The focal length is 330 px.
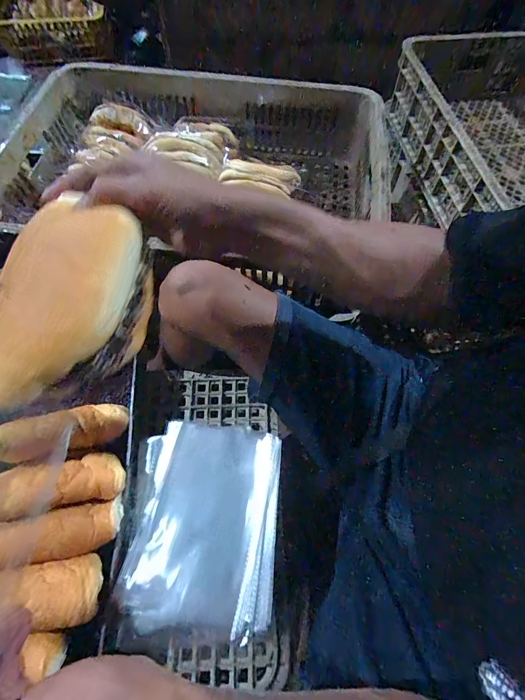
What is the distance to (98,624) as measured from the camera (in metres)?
0.379

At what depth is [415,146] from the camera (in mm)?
696

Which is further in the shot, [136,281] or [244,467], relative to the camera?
[244,467]

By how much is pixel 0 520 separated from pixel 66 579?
0.095 meters

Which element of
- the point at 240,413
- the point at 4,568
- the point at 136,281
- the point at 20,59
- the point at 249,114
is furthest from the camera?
the point at 20,59

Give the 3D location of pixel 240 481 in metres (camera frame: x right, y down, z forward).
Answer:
(-0.028, 0.179, 0.475)

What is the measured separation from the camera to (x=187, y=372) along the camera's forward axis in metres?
0.571

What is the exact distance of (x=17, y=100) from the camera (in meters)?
1.320

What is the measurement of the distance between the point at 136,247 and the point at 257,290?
0.619 feet

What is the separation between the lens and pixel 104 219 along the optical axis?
8.49 inches

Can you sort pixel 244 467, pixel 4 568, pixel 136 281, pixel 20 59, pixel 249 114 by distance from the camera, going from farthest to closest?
pixel 20 59, pixel 249 114, pixel 244 467, pixel 4 568, pixel 136 281

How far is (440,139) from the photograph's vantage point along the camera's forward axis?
0.594m

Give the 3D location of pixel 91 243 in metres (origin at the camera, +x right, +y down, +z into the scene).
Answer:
(-0.105, -0.066, 0.205)

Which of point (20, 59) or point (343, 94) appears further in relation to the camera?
point (20, 59)

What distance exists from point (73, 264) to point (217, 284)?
197 mm

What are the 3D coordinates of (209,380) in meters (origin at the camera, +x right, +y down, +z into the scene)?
(-0.087, 0.049, 0.566)

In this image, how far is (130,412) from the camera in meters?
0.474

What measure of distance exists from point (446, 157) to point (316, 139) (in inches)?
10.72

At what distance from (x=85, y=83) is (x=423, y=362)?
0.772 metres

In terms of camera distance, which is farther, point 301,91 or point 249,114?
point 249,114

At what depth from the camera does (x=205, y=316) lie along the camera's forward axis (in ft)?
1.300

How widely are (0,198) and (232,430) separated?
50.4cm

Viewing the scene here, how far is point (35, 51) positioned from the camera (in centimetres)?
127.0
